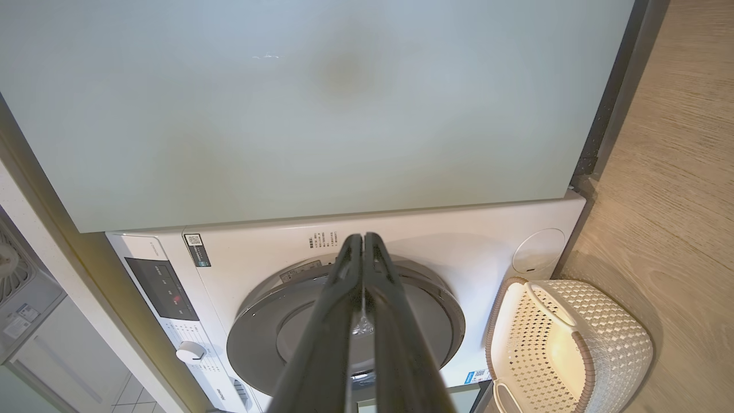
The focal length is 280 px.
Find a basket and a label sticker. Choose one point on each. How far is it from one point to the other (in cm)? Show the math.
Basket: pixel (585, 326), depth ~ 40.7 cm
Label sticker: pixel (195, 242), depth ~ 42.2 cm
Gap in the image plane ~ 59.8 cm
Depth gap = 42.2 - 40.7 = 1.5 cm
Straight-line distance = sqrt(gap in the image plane**2 + depth gap**2) = sqrt(59.8**2 + 1.5**2) = 59.8 cm
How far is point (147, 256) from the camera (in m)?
0.423
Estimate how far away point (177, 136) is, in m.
0.346
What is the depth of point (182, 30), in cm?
29.5
